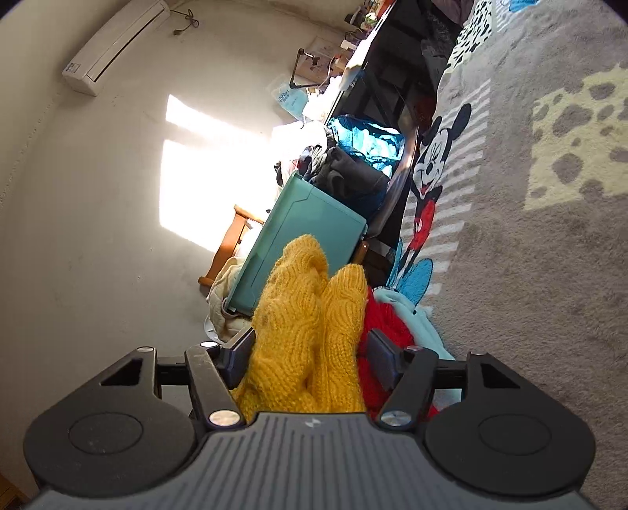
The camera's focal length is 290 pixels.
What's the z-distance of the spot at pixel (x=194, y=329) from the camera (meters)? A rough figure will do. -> The camera is 1.31 m from the spot at pixel (x=194, y=329).
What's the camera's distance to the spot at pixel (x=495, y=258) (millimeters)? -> Roughly 214 mm.
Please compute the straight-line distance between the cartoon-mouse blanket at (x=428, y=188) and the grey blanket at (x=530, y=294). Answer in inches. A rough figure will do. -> Just about 11 in.
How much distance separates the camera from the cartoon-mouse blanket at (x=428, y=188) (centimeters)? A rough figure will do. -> Somewhere near 41 cm.
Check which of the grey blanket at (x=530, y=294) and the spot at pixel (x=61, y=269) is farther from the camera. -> It would be the spot at pixel (x=61, y=269).
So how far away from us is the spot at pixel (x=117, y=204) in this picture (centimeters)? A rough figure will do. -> It's roughly 126 cm from the lens.
